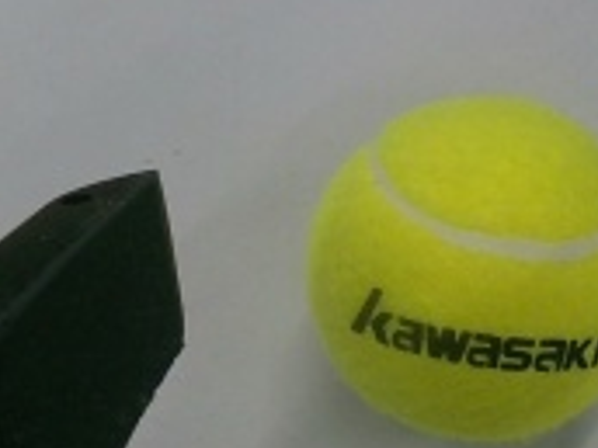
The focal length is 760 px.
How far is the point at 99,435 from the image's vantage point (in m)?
0.084

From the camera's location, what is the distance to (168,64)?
20.8 cm

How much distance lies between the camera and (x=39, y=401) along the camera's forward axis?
0.245 feet

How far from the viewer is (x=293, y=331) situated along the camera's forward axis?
0.176m

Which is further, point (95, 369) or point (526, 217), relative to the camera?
point (526, 217)

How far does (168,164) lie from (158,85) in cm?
2.3

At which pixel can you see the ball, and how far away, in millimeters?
[485, 265], 114 millimeters

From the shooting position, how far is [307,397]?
0.558 ft

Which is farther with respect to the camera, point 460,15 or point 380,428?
point 460,15

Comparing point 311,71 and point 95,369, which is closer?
point 95,369

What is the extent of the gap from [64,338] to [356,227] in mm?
58

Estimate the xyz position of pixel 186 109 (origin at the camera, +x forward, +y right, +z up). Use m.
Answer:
(0.202, -0.027, 0.029)

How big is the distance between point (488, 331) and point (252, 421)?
7.2cm

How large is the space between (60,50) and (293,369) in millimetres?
104

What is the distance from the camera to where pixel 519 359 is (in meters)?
0.115

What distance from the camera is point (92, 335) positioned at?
0.083 meters

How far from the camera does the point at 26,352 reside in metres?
0.073

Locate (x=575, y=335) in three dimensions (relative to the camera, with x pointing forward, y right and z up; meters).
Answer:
(0.115, 0.044, -0.018)
